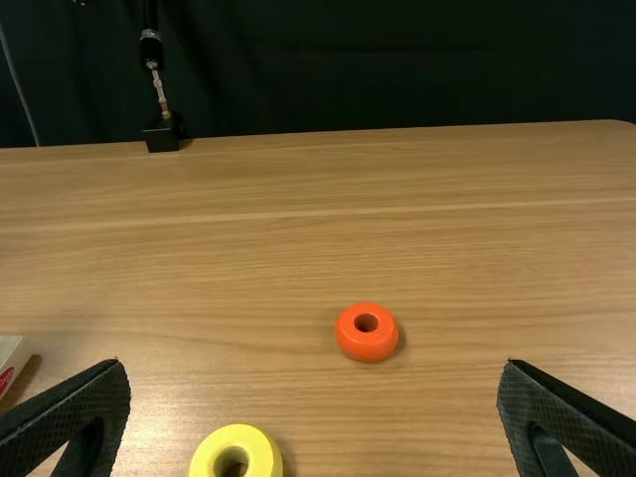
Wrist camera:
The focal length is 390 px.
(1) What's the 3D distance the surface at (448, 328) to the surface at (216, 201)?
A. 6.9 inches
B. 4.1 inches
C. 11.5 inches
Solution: C.
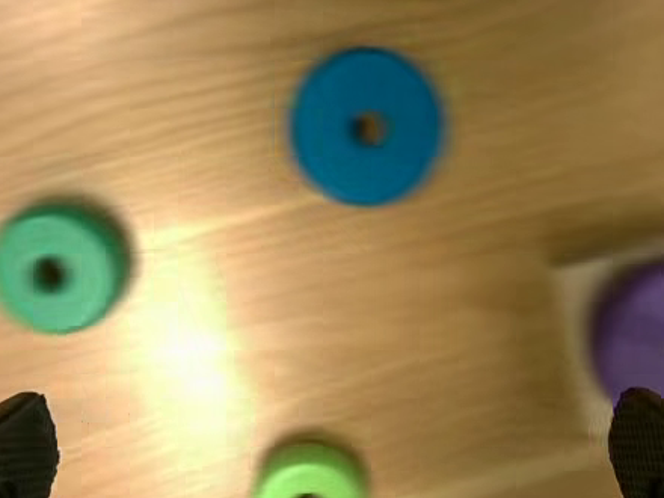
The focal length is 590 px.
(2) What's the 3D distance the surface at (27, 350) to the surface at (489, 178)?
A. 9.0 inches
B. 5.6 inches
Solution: A.
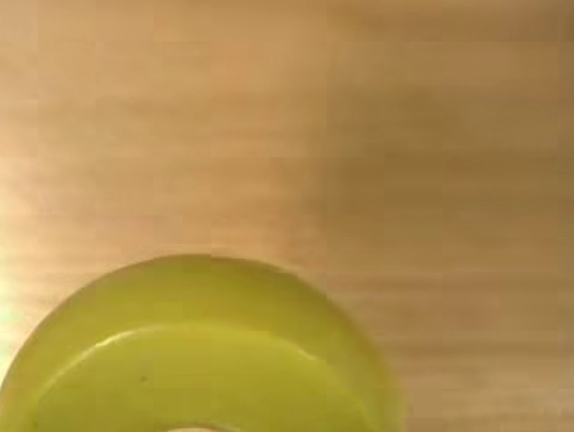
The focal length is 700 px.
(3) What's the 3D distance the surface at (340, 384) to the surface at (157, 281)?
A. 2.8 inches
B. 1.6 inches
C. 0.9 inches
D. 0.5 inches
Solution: C.
